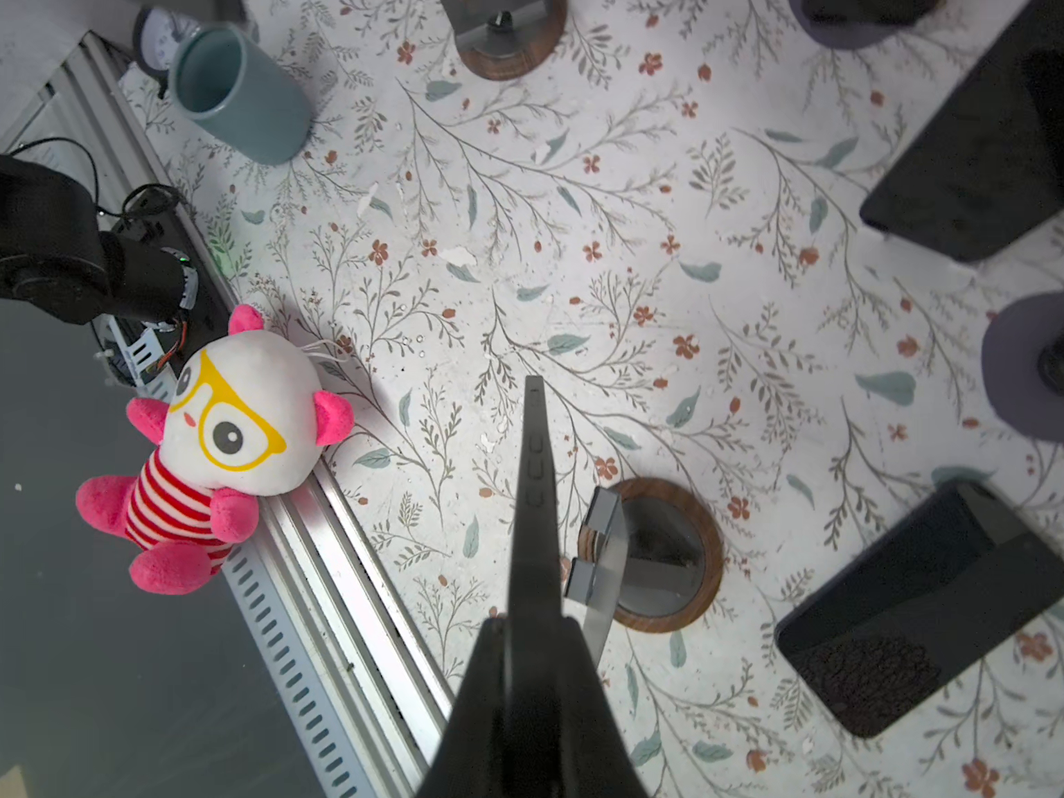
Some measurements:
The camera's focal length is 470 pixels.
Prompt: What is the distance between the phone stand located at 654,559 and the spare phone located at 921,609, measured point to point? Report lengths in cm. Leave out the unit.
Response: 15.0

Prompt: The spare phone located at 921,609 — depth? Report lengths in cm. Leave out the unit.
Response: 26.5

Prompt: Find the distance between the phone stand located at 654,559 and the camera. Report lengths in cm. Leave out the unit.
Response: 28.9

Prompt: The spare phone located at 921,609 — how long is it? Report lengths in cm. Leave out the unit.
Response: 14.8

